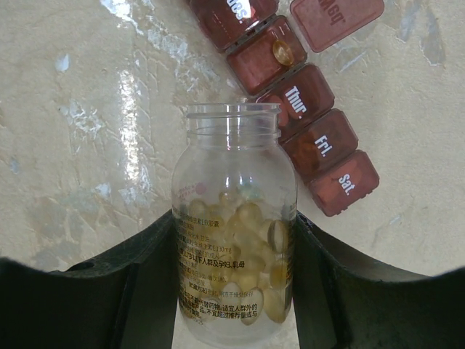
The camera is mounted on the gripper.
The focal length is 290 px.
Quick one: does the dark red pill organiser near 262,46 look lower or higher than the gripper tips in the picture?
higher
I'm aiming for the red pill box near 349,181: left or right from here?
right
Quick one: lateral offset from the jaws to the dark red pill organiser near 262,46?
1.4 centimetres to the right
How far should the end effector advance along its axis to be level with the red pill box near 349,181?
approx. 2.5 centimetres
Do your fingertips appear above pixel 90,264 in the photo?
yes
